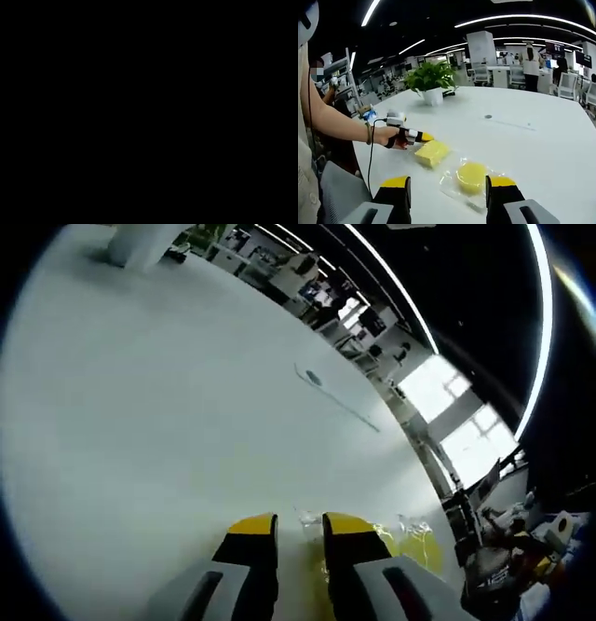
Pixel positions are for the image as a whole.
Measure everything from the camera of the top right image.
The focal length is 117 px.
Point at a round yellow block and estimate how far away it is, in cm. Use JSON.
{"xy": [471, 176], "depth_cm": 26.0}
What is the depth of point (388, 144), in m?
0.380
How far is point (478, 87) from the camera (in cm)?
111.7
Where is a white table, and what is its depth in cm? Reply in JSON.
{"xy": [536, 155], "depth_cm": 29.4}
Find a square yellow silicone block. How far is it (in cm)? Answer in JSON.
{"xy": [431, 152], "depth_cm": 36.4}
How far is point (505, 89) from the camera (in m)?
0.937
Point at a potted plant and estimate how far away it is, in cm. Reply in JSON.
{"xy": [430, 83], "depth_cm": 75.5}
